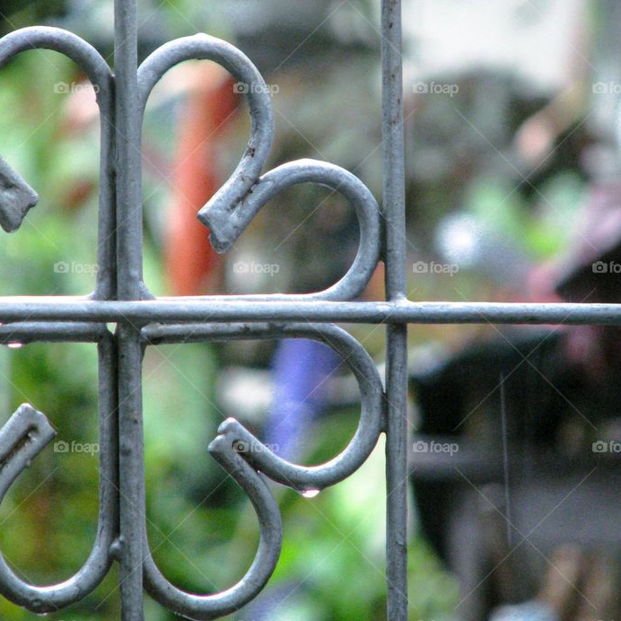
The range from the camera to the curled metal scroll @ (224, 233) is 51.2 cm.
